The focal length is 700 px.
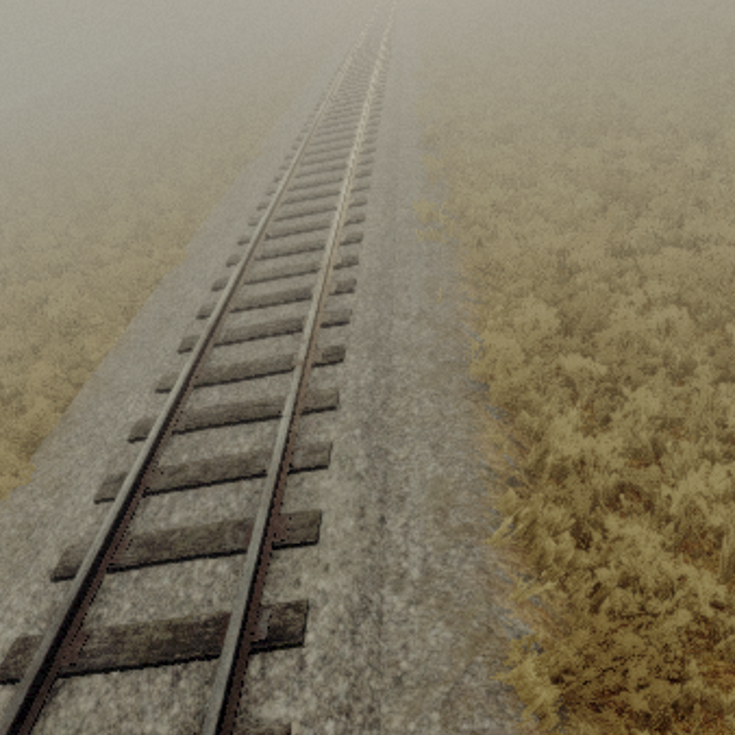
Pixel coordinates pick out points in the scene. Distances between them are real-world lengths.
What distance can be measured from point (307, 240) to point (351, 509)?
310 inches

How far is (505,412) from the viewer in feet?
26.1

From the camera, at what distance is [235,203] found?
1727 centimetres

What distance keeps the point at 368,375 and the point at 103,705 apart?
4.66 m

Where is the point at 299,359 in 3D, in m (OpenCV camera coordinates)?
(-0.82, -0.06, 8.64)

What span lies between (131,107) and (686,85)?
29340mm

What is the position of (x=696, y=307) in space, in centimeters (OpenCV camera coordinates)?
(435, -77, 904)

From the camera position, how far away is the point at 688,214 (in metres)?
11.7

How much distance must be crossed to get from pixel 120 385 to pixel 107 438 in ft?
5.00

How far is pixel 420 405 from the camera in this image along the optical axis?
7.88 m

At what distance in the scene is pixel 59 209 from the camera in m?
22.2

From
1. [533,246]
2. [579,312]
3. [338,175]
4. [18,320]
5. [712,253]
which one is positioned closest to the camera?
[579,312]

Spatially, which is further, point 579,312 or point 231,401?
point 579,312

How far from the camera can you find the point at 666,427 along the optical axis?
7427 millimetres

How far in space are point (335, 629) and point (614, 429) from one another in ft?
12.2

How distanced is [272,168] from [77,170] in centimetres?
1087

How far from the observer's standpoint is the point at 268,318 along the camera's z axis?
10525mm

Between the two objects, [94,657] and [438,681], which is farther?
[94,657]

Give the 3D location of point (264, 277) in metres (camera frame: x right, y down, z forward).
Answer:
(-1.69, -1.45, 11.91)

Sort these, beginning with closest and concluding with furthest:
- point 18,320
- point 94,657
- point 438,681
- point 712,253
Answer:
point 438,681
point 94,657
point 712,253
point 18,320

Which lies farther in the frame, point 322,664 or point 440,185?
point 440,185

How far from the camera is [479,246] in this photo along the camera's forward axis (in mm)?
12847
